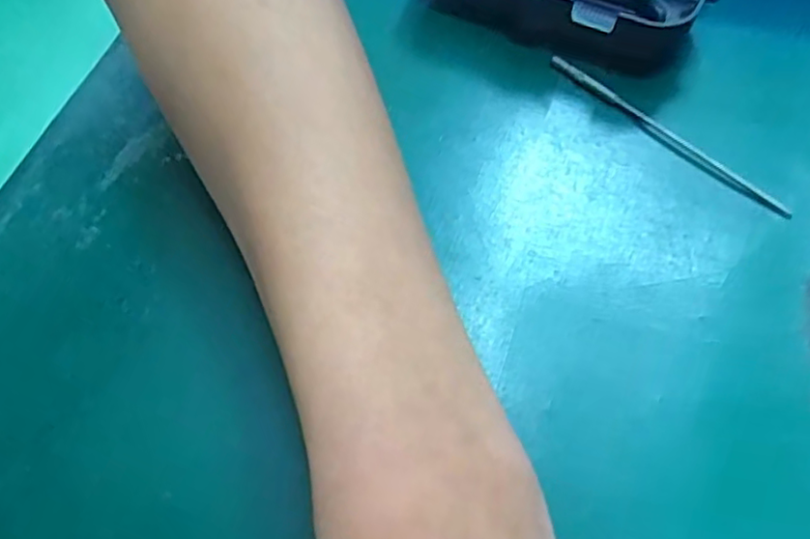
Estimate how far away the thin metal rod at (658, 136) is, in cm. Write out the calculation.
Edge pixels: (551, 60), (788, 218)
Actual size ≈ 9.9 cm
Size in the image = √((788 − 551)² + (218 − 60)²) = 285 px
Focal length ≈ 650 px
Depth = focal length × actual size / size in the image = 650 × 9.9 / 285 = 22.6 cm
